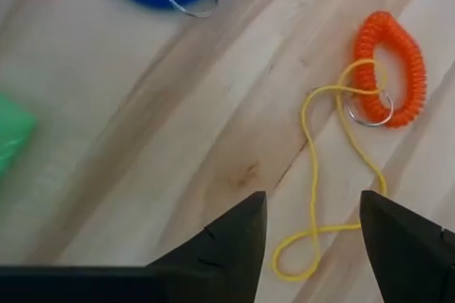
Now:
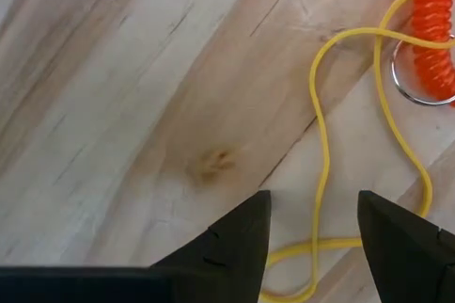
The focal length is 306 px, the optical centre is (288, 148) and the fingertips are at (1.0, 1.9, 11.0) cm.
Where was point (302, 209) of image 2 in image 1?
[301, 203]
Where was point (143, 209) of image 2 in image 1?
[197, 209]
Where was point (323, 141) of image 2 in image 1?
[313, 155]
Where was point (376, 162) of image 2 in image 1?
[348, 167]
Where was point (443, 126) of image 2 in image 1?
[385, 142]
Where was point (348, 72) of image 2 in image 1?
[323, 113]
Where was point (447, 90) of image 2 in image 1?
[382, 117]
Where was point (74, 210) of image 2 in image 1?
[152, 212]
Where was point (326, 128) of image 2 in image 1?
[314, 146]
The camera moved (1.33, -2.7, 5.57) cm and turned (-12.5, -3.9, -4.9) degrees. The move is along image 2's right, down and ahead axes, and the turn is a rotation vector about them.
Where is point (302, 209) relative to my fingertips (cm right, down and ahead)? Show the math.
Same point in image 1: (301, 203)
Lens distortion: small
With the camera's turn undone = (301, 203) rotated by (12.5, 3.9, 4.9) degrees = (320, 138)
Parallax in y = 138 - 209 = -71 px
Pixels from centre = 138 - 148 = -10 px
Depth = (focal length · move down - pixels from centre · move ahead) / parallax = (306 · (-2.7) - (-10) · 5.57) / (-71) = (-826.2 - (-55.7)) / (-71) = -770.5 / (-71) = 10.9 cm
Right of the camera = (x - centre x) · depth / focal length = (302 - 288) · 10.9 / 306 = 0.5 cm
Down from the camera = (y - centre y) · depth / focal length = (209 - 148) · 10.9 / 306 = 2.2 cm
Offset = (right, down, depth) - fingertips = (0.5, 2.2, 10.9) - (1.0, 1.9, 11.0) = (-0.5, 0.3, -0.1) cm
Between the fingers? yes
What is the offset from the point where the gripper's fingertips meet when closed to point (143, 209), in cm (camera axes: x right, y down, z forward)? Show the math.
Same point in image 1: (197, 209)
Lens distortion: small
With the camera's turn undone = (197, 209) rotated by (12.5, 3.9, 4.9) degrees = (219, 134)
Parallax in x = 219 - 143 = 76 px
Pixels from centre = 219 - 288 = -69 px
Depth = (focal length · move right - pixels from centre · move ahead) / parallax = (306 · 1.33 - (-69) · 5.57) / 76 = (406.98 - (-384.33)) / 76 = 791.31 / 76 = 10.4 cm
Right of the camera = (x - centre x) · depth / focal length = (143 - 288) · 10.4 / 306 = -4.9 cm
Down from the camera = (y - centre y) · depth / focal length = (209 - 148) · 10.4 / 306 = 2.1 cm
Offset = (right, down, depth) - fingertips = (-4.9, 2.1, 10.4) - (1.0, 1.9, 11.0) = (-5.9, 0.2, -0.6) cm
Between the fingers? no
